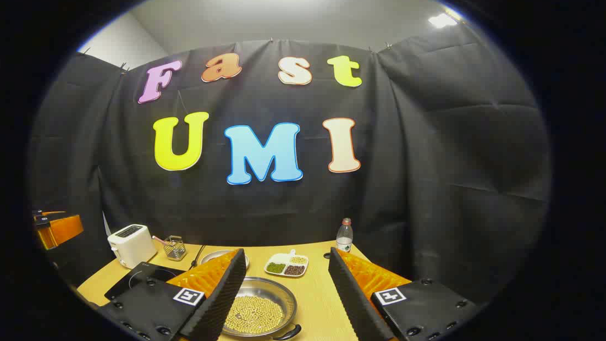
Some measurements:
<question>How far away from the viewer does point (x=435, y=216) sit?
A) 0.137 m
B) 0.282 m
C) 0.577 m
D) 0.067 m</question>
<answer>C) 0.577 m</answer>
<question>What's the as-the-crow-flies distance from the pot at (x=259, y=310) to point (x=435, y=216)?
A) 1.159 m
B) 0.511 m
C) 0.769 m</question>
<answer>C) 0.769 m</answer>
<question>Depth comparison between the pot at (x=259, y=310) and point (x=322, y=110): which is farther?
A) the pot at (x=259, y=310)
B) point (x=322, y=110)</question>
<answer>B) point (x=322, y=110)</answer>
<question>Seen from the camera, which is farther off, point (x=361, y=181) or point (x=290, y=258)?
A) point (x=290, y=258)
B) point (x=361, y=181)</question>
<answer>B) point (x=361, y=181)</answer>
